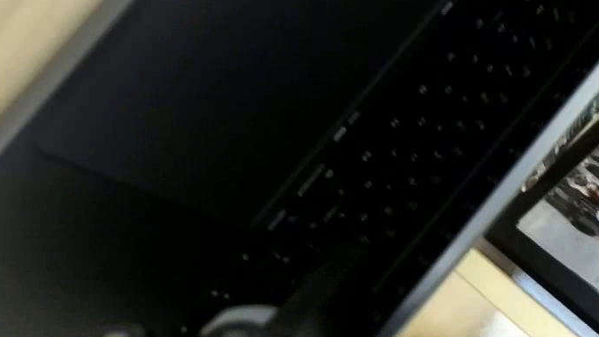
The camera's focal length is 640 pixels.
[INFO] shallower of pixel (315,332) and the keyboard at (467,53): Pixel (315,332).
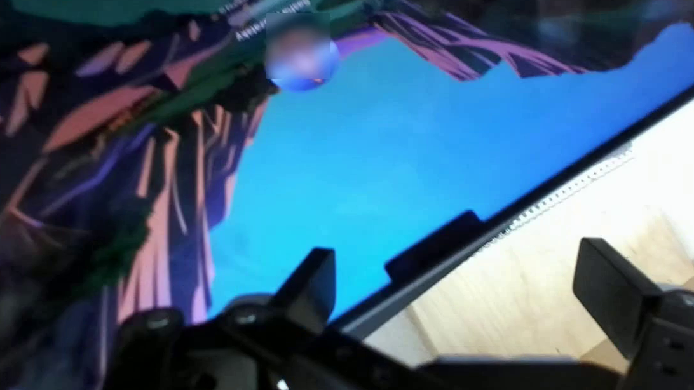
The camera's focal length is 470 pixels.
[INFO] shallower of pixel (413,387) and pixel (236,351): Pixel (413,387).
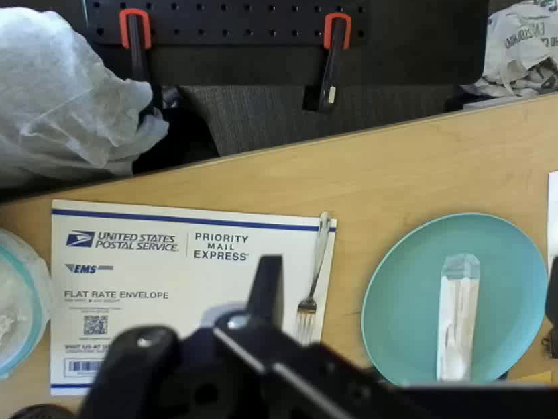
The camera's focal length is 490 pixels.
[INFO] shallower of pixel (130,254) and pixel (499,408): Pixel (499,408).
